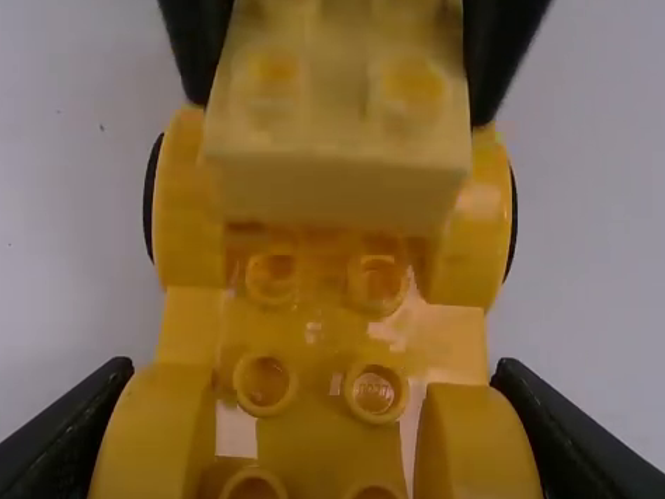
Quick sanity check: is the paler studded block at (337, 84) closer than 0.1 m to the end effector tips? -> Yes.
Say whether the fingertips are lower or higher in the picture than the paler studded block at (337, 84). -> Lower.
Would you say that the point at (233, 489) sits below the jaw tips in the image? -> Yes.
